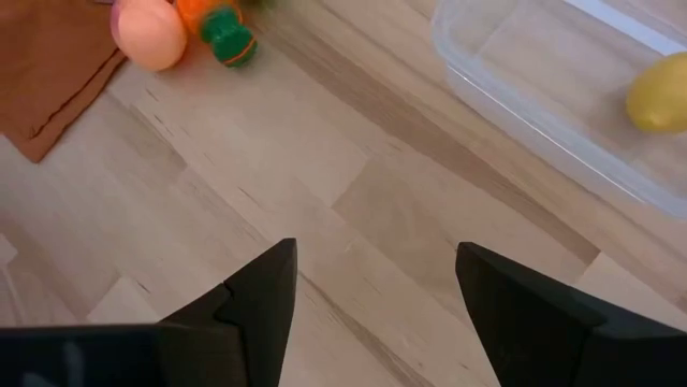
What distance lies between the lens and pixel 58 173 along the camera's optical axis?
0.903 ft

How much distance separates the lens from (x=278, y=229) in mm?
247

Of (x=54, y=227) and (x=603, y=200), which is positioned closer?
(x=603, y=200)

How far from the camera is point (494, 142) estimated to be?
0.24 m

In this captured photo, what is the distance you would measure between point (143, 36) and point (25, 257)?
0.19 m

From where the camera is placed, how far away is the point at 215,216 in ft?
0.83

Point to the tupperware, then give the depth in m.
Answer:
(515, 75), 0.244 m

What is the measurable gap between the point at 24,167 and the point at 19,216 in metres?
0.04

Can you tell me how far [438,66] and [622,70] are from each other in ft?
0.41

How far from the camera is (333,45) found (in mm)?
264

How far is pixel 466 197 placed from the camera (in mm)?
235

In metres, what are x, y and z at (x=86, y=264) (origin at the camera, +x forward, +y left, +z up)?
(0.261, 0.193, -0.052)

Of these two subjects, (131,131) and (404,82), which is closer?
(404,82)

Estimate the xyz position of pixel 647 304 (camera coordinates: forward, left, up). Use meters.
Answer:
(0.213, -0.190, -0.067)

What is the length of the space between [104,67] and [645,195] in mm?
410

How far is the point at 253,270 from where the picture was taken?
82 millimetres

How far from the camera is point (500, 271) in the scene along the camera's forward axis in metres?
0.08
